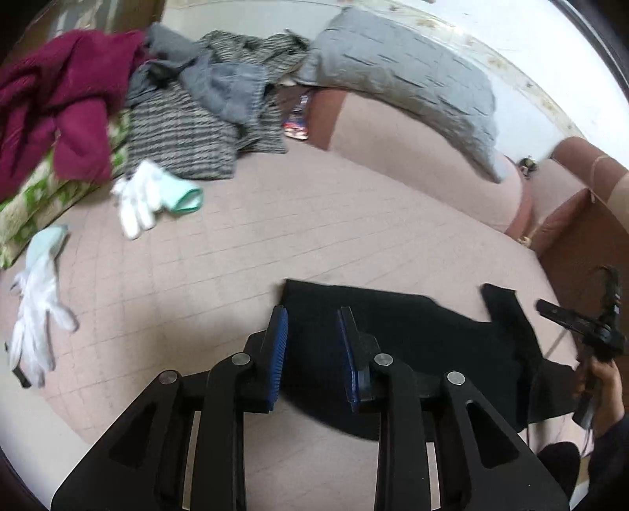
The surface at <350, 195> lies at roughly 448 millimeters from the camera.
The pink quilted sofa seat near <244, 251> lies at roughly 272 millimeters from the camera.
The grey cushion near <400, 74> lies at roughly 469 millimeters from the camera.
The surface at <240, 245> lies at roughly 278 millimeters from the camera.
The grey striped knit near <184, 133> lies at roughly 318 millimeters from the camera.
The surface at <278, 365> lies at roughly 81 millimeters from the camera.
